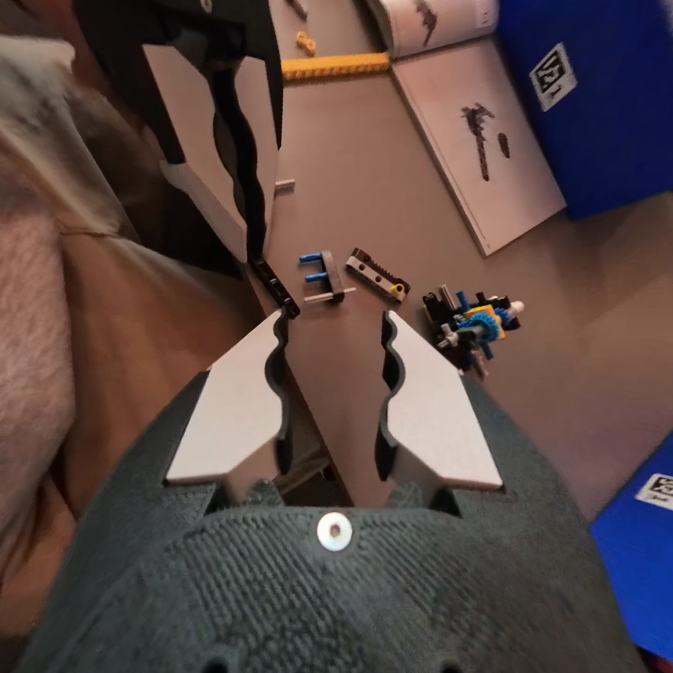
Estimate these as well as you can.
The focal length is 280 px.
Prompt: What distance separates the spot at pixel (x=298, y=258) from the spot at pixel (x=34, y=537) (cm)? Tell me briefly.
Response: Around 22.7 centimetres.

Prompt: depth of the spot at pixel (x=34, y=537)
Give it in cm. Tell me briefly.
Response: Approximately 15.7 centimetres.

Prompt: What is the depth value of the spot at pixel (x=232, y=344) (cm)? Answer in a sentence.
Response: It's roughly 22.6 centimetres from the lens.

